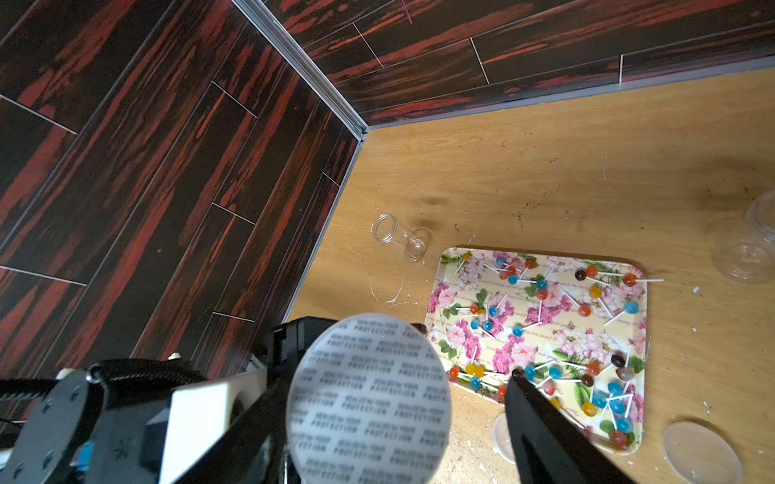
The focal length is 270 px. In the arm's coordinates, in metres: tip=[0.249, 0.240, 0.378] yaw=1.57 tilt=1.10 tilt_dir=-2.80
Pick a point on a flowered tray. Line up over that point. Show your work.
Flowered tray: pixel (571, 338)
Spot straight below the gripper: (549, 408)
Offset right in the image ≈ 0.048 m
Offset up in the image ≈ 0.077 m
Image right, in the arm's axes = (cos(yaw), sin(yaw)) = (cos(1.57), sin(1.57)) = (0.001, 1.000)
Image up, in the arm's axes = (-sin(yaw), cos(yaw)) = (-1.000, 0.001)
Move = offset right × image right + offset up × image up = 0.048 × (0.001, 1.000) + 0.077 × (-1.000, 0.001) = (-0.077, 0.048) m
New position = tip + move = (0.249, 0.240) + (-0.077, 0.048) = (0.172, 0.288) m
Distance to move = √((-0.077)² + 0.048²) = 0.091 m
Lined up before moving (within 0.02 m)? 0.091 ≥ 0.02, so no
